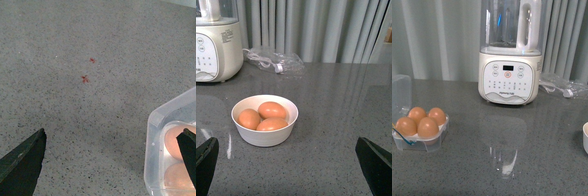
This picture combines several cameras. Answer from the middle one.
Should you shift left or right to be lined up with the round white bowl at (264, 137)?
left

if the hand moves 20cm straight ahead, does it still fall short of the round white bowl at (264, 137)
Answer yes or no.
no

